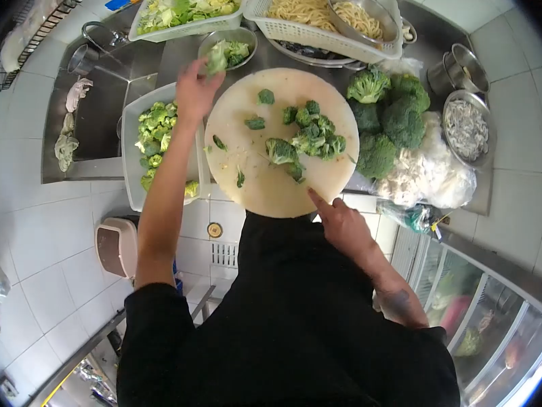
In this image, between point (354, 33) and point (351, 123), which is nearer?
point (354, 33)

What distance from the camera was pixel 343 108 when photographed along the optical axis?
44.6cm

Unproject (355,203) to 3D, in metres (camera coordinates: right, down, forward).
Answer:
(0.607, -0.005, 1.418)

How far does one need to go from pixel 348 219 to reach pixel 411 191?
30.6cm

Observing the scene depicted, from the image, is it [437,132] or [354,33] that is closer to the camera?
[354,33]

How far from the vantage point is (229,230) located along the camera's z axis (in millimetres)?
1447

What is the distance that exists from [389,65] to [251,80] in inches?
15.34

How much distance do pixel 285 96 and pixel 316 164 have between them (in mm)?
179

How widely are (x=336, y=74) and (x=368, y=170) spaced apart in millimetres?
360

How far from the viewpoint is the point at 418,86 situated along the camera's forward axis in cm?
37.8

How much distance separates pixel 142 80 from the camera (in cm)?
86.2

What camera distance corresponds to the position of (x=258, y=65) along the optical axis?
0.587 metres

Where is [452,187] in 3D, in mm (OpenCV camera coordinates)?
(552, -54, 457)

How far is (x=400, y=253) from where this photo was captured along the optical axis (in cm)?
124.4

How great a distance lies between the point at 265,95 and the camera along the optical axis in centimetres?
41.4

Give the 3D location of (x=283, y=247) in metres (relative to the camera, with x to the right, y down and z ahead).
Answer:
(0.034, 0.116, 0.544)

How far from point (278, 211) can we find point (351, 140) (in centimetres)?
24.0

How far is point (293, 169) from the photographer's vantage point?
44.7 cm

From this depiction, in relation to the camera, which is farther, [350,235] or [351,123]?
[351,123]

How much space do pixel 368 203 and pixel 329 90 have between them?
1.101 metres

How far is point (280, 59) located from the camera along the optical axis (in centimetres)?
59.7
